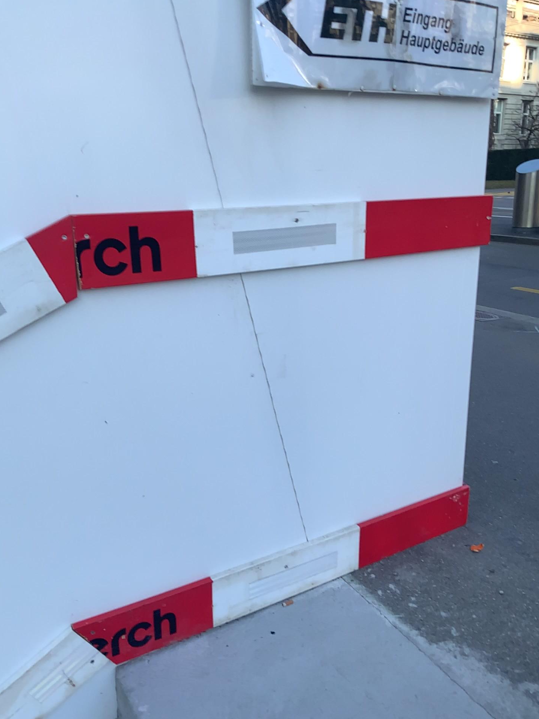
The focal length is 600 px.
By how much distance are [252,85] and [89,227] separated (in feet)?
1.58

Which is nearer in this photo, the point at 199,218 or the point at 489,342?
the point at 199,218

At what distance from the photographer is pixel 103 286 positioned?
1240 millimetres

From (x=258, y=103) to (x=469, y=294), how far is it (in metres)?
0.90

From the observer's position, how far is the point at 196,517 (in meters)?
1.52

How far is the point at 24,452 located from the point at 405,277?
1.08m

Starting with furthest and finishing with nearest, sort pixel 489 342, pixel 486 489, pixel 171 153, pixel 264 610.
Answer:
pixel 489 342, pixel 486 489, pixel 264 610, pixel 171 153

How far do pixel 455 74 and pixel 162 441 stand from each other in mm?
1207

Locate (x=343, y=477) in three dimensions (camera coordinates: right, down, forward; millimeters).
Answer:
(215, 345, 1751)

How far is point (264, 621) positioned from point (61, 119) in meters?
1.34

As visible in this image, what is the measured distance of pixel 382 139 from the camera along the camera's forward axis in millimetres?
1544

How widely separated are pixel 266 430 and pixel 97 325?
21.0 inches

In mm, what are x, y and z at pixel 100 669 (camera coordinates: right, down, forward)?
(-423, 777, 1510)

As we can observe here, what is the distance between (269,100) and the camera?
4.41ft

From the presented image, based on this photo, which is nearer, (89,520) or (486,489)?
(89,520)

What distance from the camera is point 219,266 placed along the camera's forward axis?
1.37 meters

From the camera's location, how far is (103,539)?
140 centimetres

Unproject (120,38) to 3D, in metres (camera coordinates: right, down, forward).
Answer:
(-0.29, -0.63, 1.16)

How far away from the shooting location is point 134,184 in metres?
1.24

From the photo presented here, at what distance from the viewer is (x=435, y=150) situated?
1644 millimetres

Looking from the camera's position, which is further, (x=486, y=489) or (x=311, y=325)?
(x=486, y=489)

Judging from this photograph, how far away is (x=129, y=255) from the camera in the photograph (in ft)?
4.10

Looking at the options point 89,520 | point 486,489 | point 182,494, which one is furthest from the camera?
point 486,489
